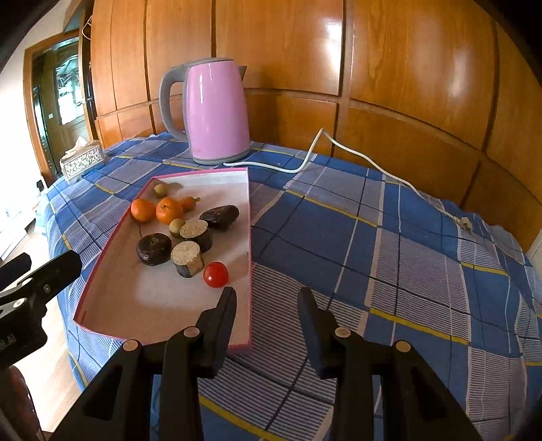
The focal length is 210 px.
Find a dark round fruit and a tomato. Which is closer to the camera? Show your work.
Dark round fruit: at (154, 248), depth ≈ 21.4 cm
Tomato: at (215, 274), depth ≈ 19.2 cm
Depths: 19.2 < 21.4
Answer: tomato
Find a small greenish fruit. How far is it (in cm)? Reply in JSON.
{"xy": [176, 226], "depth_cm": 24.2}
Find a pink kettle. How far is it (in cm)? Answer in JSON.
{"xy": [216, 112], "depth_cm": 35.9}
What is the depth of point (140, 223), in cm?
27.1
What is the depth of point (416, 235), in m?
0.281
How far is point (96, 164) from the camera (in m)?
0.505
